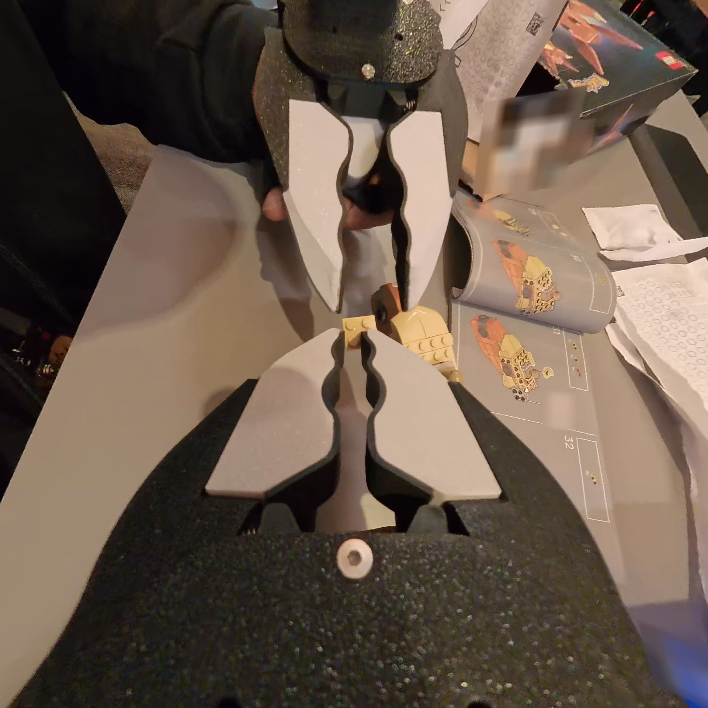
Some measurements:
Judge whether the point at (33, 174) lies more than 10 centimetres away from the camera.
Yes
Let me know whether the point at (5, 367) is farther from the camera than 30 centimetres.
No
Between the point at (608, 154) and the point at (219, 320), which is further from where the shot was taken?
The point at (608, 154)
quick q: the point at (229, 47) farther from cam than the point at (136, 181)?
No
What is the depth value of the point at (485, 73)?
29.3 centimetres
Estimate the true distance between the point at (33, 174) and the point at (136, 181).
138.8 centimetres
